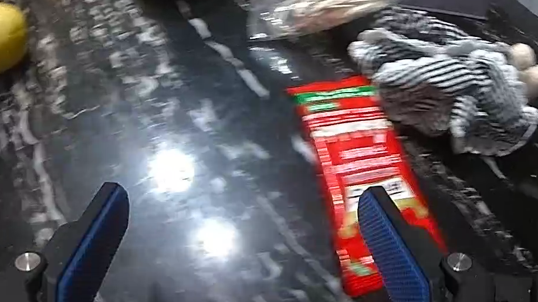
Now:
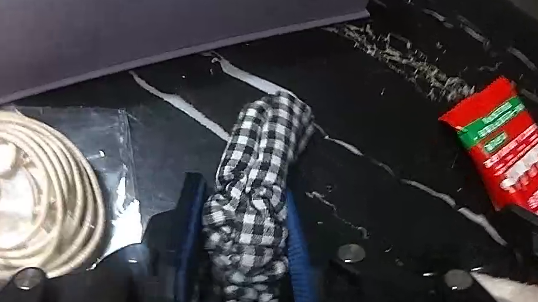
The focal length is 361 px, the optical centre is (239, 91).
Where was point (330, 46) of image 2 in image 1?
[467, 24]
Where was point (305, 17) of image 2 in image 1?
[457, 8]
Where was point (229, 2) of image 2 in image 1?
out of view
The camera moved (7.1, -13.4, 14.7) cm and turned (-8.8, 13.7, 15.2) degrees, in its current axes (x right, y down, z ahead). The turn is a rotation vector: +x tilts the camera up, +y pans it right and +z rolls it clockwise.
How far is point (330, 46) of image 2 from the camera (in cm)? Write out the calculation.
Same point in image 1: (467, 24)
Lens distortion: too large to triangulate
Estimated depth ≈ 16.8 cm
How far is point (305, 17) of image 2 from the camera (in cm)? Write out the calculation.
Same point in image 1: (457, 8)
Lens distortion: too large to triangulate
Estimated depth ≈ 16.7 cm
